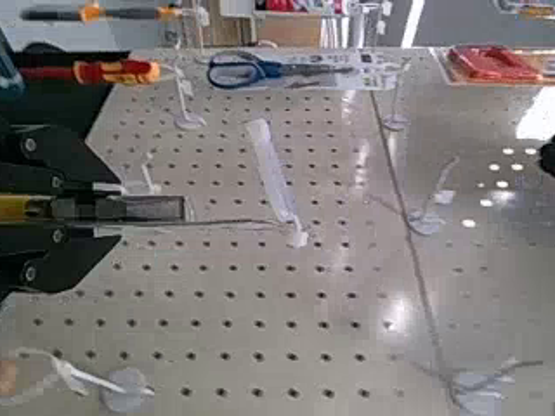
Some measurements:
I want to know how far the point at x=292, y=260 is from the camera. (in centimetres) That's 37.9 cm.
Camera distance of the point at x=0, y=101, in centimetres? Roughly 59.0 cm.
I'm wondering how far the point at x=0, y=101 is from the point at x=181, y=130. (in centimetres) Roughly 32.7 cm.
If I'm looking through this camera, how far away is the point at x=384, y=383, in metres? Somewhere near 0.305 m.
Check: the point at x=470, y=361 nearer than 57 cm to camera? Yes.
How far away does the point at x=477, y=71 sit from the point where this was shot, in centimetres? 43.9 cm from the camera.
